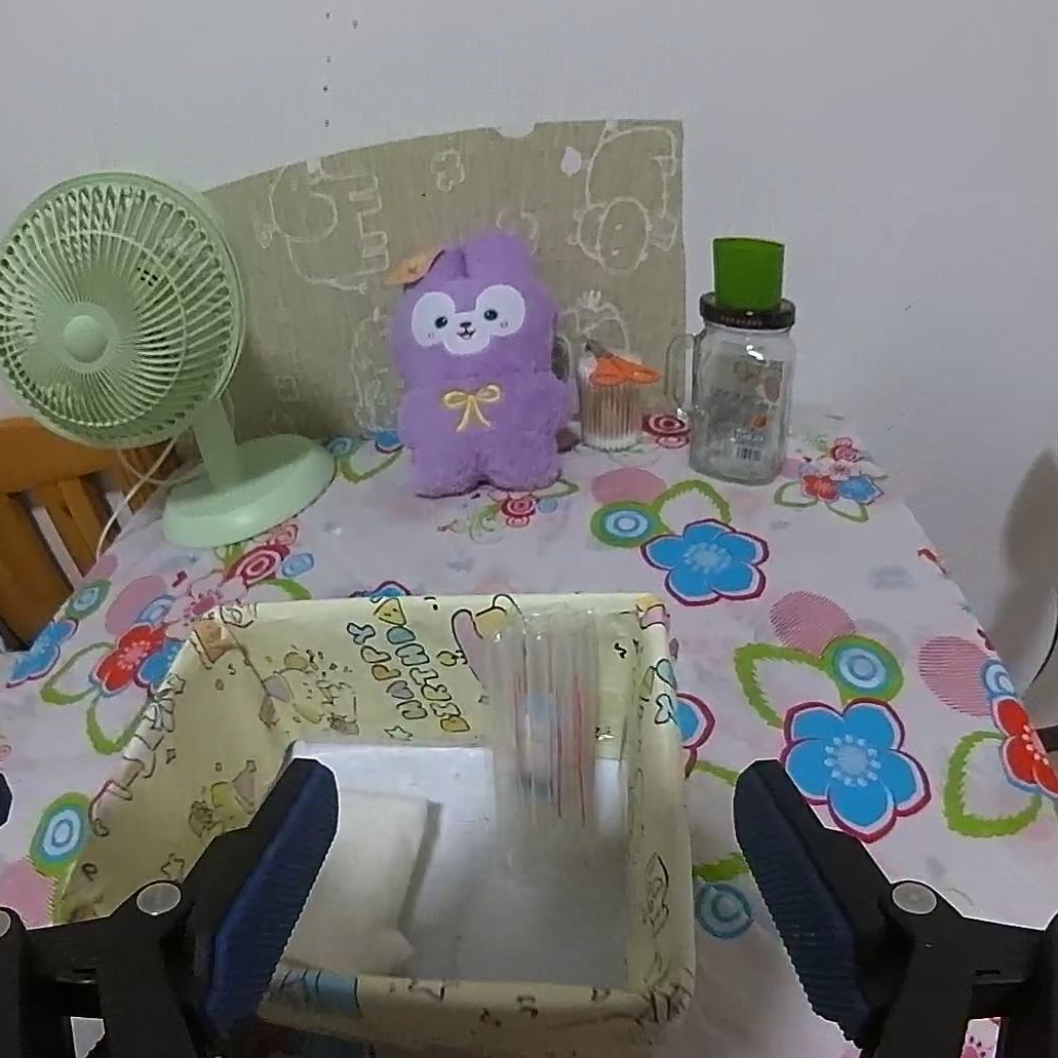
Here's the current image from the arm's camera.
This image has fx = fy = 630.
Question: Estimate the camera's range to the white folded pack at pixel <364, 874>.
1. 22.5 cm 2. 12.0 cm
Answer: 1

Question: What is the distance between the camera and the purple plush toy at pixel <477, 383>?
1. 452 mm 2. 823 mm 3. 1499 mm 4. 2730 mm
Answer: 1

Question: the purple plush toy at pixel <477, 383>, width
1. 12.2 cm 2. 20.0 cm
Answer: 1

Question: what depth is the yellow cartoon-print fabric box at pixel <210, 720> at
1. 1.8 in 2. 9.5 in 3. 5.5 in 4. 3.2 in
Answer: 2

